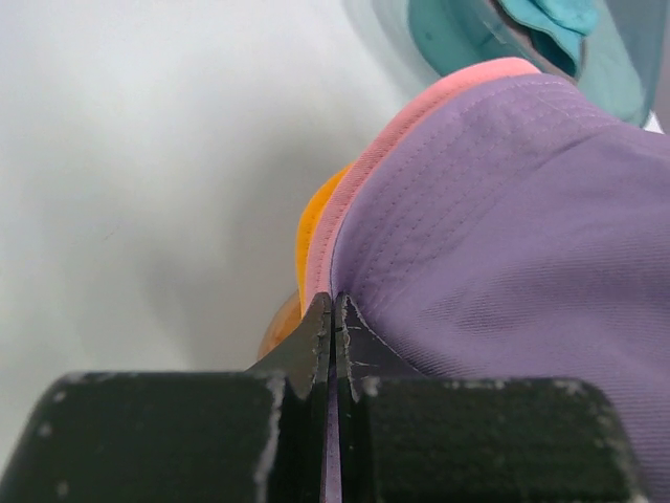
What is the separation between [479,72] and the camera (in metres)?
0.15

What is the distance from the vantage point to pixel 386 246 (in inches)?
5.72

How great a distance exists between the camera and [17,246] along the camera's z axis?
206mm

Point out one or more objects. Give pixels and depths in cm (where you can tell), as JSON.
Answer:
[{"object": "pink hat", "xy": [419, 110], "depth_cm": 15.2}, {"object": "orange hat", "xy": [312, 225]}]

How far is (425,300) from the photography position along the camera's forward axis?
138 millimetres

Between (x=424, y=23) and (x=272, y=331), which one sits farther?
(x=424, y=23)

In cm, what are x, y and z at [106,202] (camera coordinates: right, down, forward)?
(-12.8, -2.5, 22.7)

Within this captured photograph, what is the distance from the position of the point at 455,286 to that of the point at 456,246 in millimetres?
15

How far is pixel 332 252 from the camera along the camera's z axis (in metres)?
0.14

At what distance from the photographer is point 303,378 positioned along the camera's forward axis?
7.5 centimetres

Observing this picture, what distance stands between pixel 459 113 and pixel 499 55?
0.18m

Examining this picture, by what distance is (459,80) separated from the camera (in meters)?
0.15

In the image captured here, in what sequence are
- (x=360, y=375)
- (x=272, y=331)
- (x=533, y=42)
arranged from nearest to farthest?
1. (x=360, y=375)
2. (x=272, y=331)
3. (x=533, y=42)

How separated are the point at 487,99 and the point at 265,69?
7.24 inches

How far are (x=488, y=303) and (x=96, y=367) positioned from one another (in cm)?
19.7

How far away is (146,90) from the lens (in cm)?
24.6

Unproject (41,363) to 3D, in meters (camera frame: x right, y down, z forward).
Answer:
(-0.147, 0.058, 0.202)

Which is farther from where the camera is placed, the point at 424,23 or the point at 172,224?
the point at 424,23
